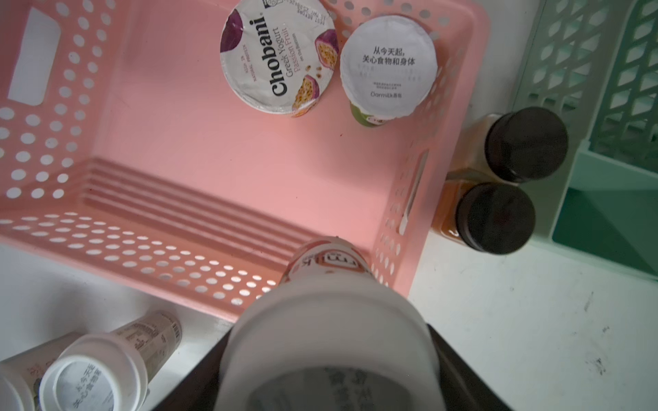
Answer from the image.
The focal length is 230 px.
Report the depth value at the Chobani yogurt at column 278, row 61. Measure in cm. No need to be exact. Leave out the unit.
18
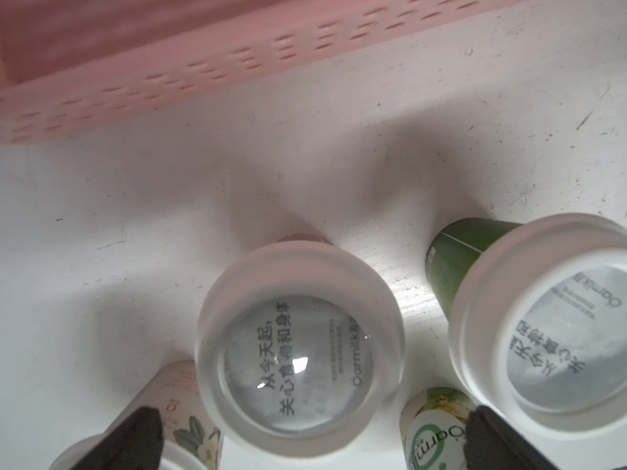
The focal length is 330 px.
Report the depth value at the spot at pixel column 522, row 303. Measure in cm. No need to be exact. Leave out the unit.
10
